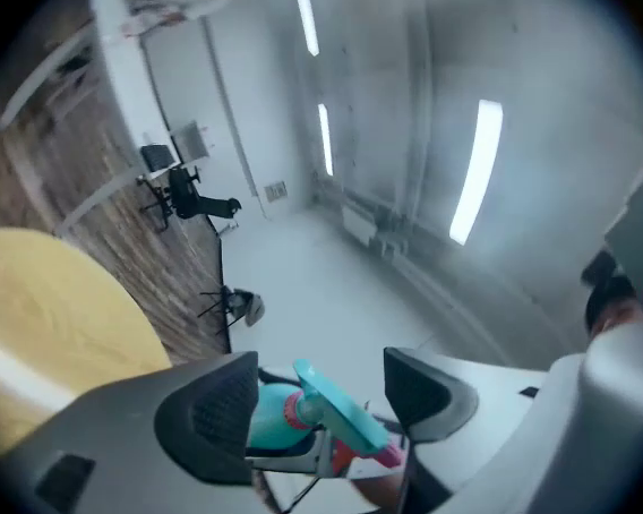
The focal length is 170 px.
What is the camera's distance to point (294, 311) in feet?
9.142

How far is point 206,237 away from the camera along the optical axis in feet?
12.178

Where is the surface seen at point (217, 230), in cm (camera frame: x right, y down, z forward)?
(-301.4, -79.7, 455.9)

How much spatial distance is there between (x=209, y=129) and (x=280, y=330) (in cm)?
445.8

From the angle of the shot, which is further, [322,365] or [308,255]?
[308,255]

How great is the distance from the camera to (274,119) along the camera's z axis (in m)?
3.529

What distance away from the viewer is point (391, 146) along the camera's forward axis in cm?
265.8

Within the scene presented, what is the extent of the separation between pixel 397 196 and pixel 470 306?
89.64 inches

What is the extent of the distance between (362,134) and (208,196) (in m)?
3.911

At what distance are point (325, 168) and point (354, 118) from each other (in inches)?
61.63

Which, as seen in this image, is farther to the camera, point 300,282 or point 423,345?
point 300,282

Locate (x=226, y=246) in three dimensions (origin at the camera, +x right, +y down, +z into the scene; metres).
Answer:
(-2.601, -0.314, 4.389)

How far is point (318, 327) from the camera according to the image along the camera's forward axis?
2.539 metres

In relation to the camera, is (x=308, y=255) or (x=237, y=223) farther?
(x=237, y=223)

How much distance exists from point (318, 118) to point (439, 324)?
199.03 inches

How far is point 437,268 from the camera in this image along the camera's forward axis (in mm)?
2742

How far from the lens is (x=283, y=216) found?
5110 mm

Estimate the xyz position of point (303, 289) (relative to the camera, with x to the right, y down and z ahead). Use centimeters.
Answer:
(-32.5, 59.4, 310.3)

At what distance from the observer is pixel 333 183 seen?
4469 millimetres

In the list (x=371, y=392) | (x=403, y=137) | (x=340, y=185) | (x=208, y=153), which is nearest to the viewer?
(x=371, y=392)

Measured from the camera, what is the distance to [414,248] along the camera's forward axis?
297.2 centimetres

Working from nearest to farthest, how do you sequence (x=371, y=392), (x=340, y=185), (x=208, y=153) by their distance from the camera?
1. (x=371, y=392)
2. (x=208, y=153)
3. (x=340, y=185)

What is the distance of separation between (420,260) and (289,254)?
8.994 feet
